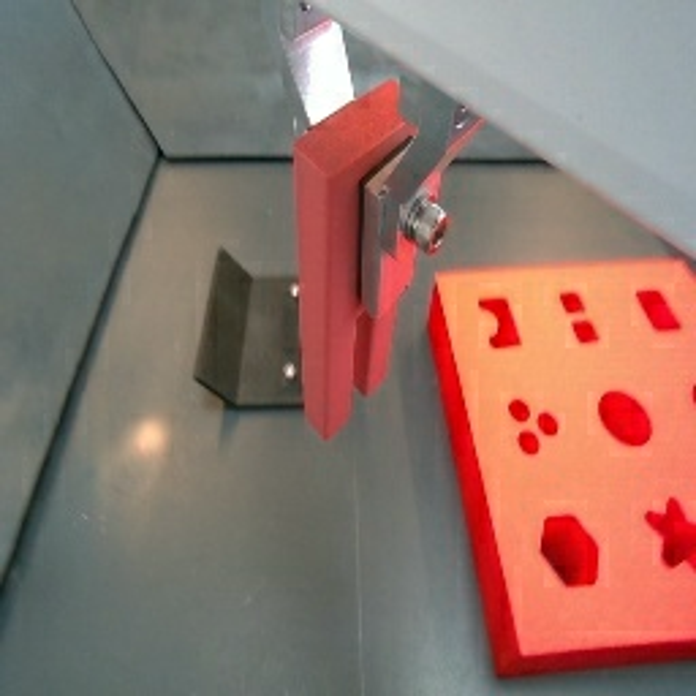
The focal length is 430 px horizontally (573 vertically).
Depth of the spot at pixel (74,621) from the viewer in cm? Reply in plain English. From the viewpoint of this photo, the spot at pixel (74,621) is 28.5 centimeters away.
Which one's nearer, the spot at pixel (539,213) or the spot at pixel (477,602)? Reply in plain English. Of the spot at pixel (477,602) and the spot at pixel (539,213), the one nearer the lens is the spot at pixel (477,602).
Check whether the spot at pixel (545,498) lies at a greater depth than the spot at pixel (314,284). Yes.
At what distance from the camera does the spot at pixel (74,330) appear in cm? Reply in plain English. The camera depth at the spot at pixel (74,330) is 38.8 centimeters.
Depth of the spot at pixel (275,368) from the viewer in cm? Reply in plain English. The camera is separated from the spot at pixel (275,368) by 38.0 centimeters.
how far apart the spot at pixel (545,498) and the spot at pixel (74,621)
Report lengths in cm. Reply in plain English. The distance from the spot at pixel (545,498) to the spot at pixel (74,621) is 32.0 centimeters.
